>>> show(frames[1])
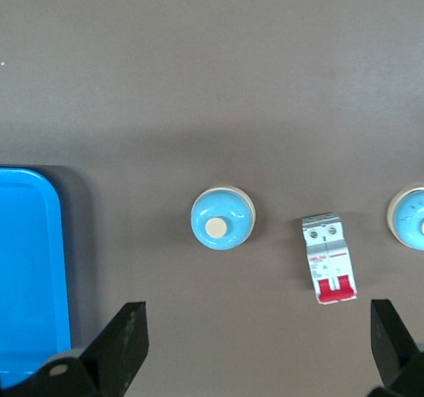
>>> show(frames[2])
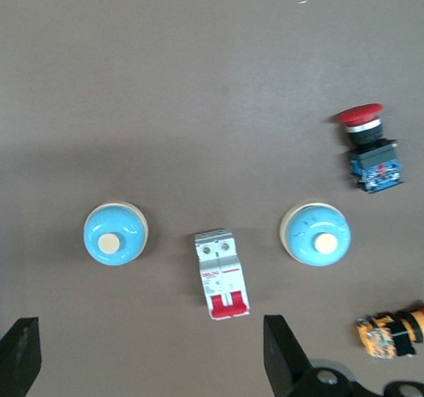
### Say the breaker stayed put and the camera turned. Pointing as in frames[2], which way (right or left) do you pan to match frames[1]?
left

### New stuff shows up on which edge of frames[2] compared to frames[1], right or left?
right

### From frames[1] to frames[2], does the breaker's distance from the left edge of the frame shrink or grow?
shrink

